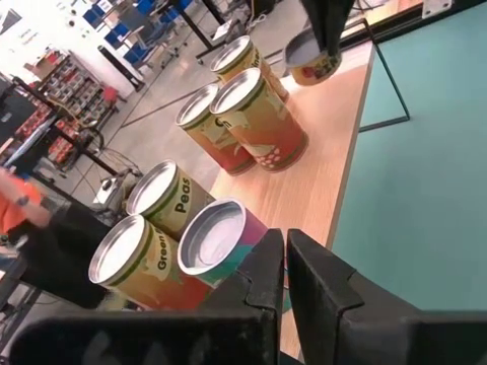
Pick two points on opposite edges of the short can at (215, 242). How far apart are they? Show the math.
Physical span ≈ 6.0 cm
Edges: (190, 274), (245, 206)
Span in pixels = √((245 - 190)² + (274 - 206)²) = 87 px
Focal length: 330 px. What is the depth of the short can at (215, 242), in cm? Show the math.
Distance from the camera = focal length · physical span / span in pixels = 330 · 6.0 / 87 = 22.8 cm
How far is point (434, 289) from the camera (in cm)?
34.2
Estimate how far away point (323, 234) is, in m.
0.286
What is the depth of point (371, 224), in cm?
43.6
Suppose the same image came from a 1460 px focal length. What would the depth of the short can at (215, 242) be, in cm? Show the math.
Distance from the camera = focal length · physical span / span in pixels = 1460 · 6.0 / 87 = 100.7 cm
